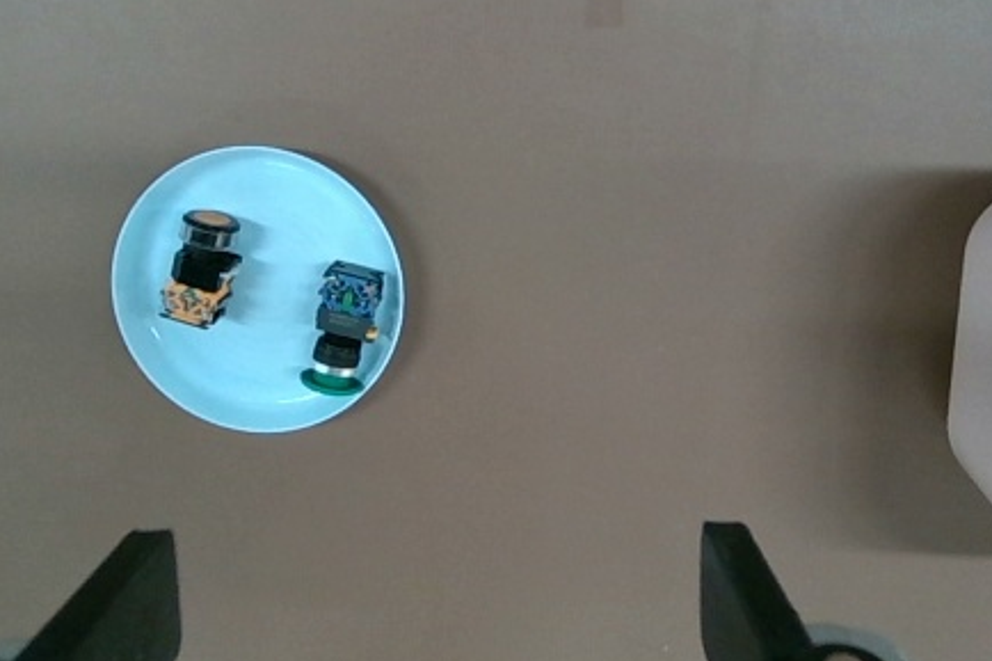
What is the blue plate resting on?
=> The blue plate is resting on a plain brownish surface.
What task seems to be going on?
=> Picking up or placing small switch-like parts
Sideways adjustment for the plate at (257, 389) in mm? No need to be exact. Digits only. Count right as positive.
=> -150
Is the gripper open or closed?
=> The gripper is open, with its two dark fingers wide apart.
